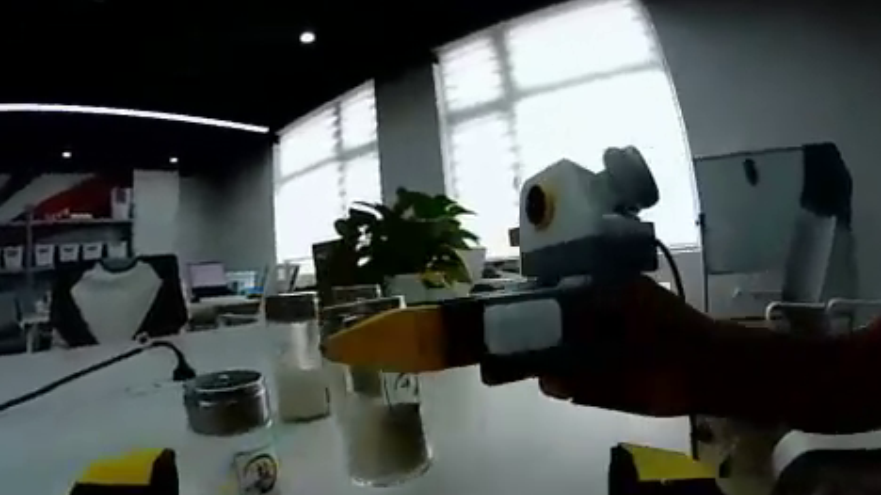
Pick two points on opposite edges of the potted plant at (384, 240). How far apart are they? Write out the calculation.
True span ≈ 36.4 cm
Opposite edges: (338, 233), (464, 253)
Apparent span = √((464 - 338)² + (253 - 233)²) = 128 px
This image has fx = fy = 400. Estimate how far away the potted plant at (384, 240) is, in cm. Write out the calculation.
Depth = focal length × true span / apparent span = 400 × 36.4 / 128 = 113.8 cm
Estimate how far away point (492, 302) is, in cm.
15.7
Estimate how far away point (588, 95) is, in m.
2.096
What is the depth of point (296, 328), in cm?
35.6
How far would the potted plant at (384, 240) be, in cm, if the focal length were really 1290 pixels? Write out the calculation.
Depth = focal length × true span / apparent span = 1290 × 36.4 / 128 = 366.8 cm
